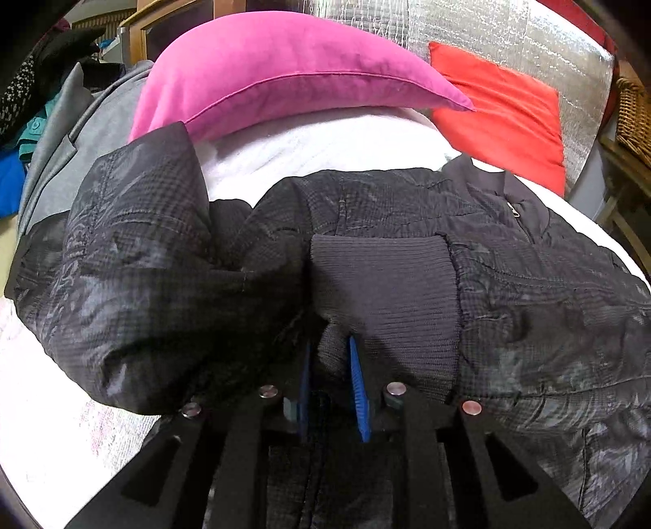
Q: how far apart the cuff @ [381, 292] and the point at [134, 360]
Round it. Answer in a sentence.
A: A string stretched from the cuff @ [381, 292] to the point at [134, 360] would measure 12 cm.
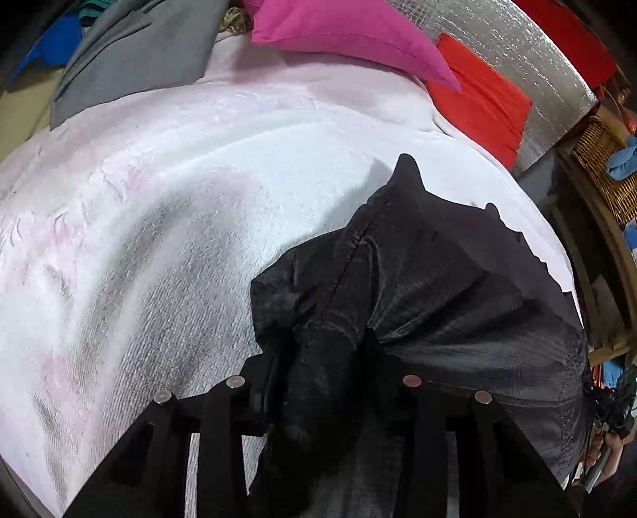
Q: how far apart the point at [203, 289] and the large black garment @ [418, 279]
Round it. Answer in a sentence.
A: A string stretched from the point at [203, 289] to the large black garment @ [418, 279] would measure 12 cm.
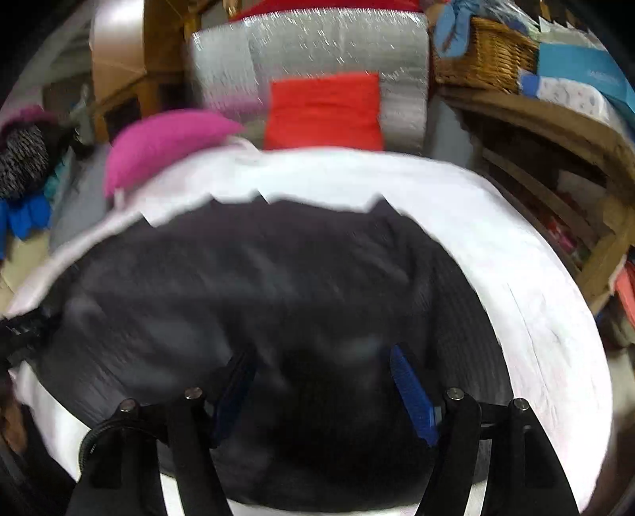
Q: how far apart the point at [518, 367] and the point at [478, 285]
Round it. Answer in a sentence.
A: A string stretched from the point at [518, 367] to the point at [478, 285] would measure 10 cm.
